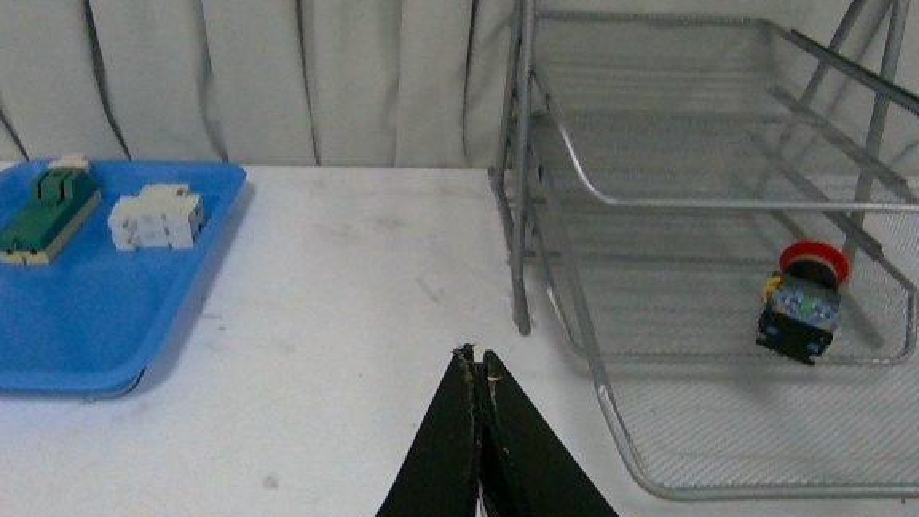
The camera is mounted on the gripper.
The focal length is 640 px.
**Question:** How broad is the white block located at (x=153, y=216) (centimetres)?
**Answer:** 8.6

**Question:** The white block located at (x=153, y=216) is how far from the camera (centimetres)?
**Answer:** 59.3

